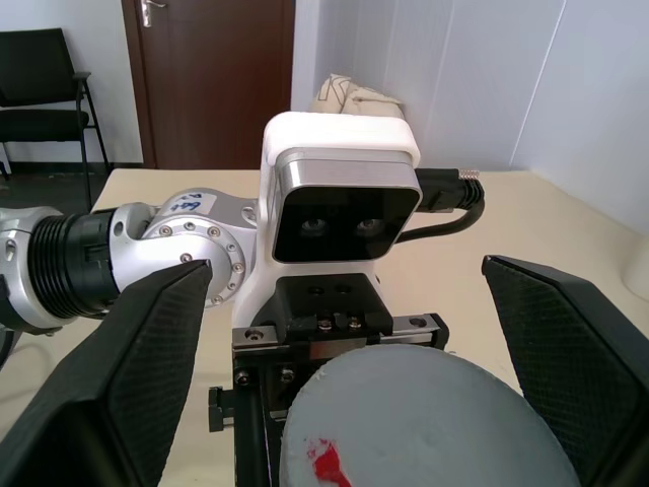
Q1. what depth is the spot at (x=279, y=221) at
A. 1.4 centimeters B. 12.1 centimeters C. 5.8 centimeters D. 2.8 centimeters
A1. B

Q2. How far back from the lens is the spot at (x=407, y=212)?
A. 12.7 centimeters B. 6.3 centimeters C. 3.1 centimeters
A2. A

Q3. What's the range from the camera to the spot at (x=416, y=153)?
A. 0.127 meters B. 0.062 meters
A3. A

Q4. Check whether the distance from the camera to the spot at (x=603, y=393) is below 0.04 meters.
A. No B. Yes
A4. A

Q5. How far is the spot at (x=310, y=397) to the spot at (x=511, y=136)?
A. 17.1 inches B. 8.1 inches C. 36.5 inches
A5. C

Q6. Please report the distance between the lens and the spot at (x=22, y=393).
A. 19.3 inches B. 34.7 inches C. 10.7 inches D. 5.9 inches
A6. C

